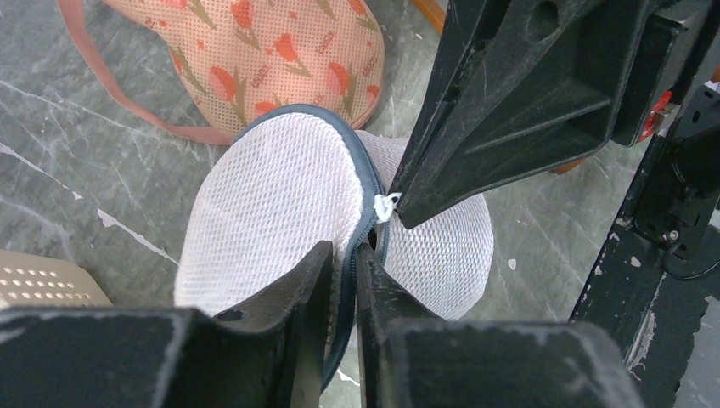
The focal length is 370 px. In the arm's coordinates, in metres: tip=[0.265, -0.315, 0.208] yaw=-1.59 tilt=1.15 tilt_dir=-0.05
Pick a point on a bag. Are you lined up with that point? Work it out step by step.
Bag: at (293, 189)
Where the gripper would land, going straight down: (344, 249)
Offset right in the picture: about -0.025 m
Offset up in the picture: about 0.032 m
Picture right, in the arm's axes = (cos(yaw), sin(yaw)) = (cos(-1.59), sin(-1.59)) = (-0.019, -1.000)
Picture up, in the arm's axes = (-sin(yaw), cos(yaw)) = (1.000, -0.019)
Move = offset right * picture right + offset up * picture up = -0.025 * (-0.019, -1.000) + 0.032 * (1.000, -0.019) = (0.032, 0.024) m
Goal = tip + move = (0.265, -0.315) + (0.032, 0.024) = (0.297, -0.291) m
Distance to move = sqrt(0.032^2 + 0.024^2) = 0.040 m
Lined up (within 0.02 m)? 0.040 >= 0.02, so no
